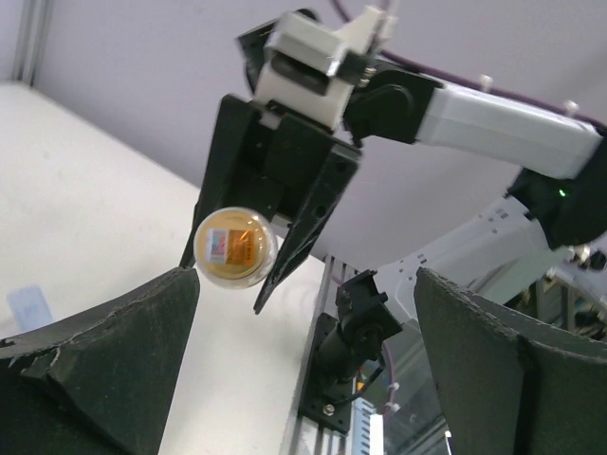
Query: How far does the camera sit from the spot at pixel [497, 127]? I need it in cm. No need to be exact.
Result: Depth: 34 cm.
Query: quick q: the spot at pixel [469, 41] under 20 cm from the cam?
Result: no
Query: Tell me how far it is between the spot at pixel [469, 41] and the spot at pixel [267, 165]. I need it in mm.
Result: Approximately 508 mm.
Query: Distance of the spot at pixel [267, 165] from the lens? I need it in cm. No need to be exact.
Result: Roughly 27 cm from the viewpoint.
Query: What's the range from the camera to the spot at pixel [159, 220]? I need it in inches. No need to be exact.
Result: Depth: 24 in.
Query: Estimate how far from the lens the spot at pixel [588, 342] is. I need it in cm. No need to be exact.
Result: Roughly 8 cm.
